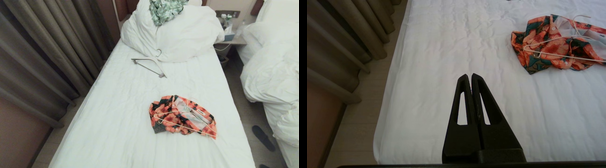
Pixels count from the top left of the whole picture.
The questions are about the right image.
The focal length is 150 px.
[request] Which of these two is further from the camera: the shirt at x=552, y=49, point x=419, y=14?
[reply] Point x=419, y=14
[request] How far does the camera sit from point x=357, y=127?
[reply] 115.3 centimeters
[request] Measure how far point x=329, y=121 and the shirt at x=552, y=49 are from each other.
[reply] 145.9 centimeters
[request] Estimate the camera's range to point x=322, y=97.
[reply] 106.6 centimeters
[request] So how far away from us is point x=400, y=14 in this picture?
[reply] 184.1 centimeters
